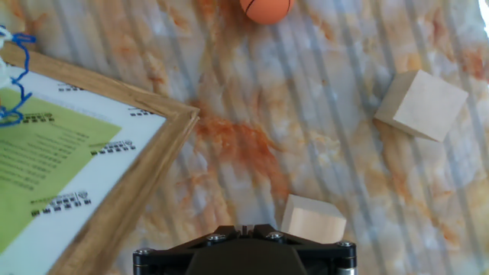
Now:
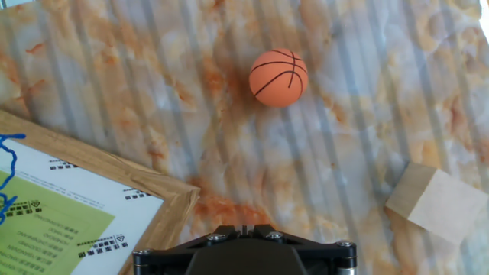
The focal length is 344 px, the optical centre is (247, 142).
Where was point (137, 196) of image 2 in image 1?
[142, 114]
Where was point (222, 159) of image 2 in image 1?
[219, 81]
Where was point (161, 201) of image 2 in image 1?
[164, 119]
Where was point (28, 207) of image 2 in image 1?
[42, 117]
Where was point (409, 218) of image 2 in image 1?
[394, 118]
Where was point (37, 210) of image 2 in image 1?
[50, 119]
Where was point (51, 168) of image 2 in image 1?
[60, 90]
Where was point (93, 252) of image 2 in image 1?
[104, 151]
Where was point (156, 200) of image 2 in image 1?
[159, 118]
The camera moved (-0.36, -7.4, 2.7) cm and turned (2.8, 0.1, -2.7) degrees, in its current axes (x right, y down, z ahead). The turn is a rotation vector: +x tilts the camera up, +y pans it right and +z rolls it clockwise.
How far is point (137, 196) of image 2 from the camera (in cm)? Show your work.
Same point in image 1: (142, 114)
Lens distortion: small
Corrected for the turn = (142, 114) rotated by (-2.8, -0.1, 2.7) degrees = (143, 126)
Shift in y = 126 - 196 = -70 px
Pixels from centre = 126 - 142 = -16 px
Depth = (focal length * move down - pixels from centre * move ahead) / shift = (344 * (-7.4) - (-16) * 2.7) / (-70) = (-2545.6 - (-43.2)) / (-70) = -2502.4 / (-70) = 35.7 cm
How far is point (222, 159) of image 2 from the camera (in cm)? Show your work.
Same point in image 1: (219, 81)
Lens distortion: small
Corrected for the turn = (219, 81) rotated by (-2.8, -0.1, 2.7) degrees = (221, 97)
Shift in y = 97 - 159 = -62 px
Pixels from centre = 97 - 142 = -45 px
Depth = (focal length * move down - pixels from centre * move ahead) / shift = (344 * (-7.4) - (-45) * 2.7) / (-62) = (-2545.6 - (-121.5)) / (-62) = -2424.1 / (-62) = 39.1 cm
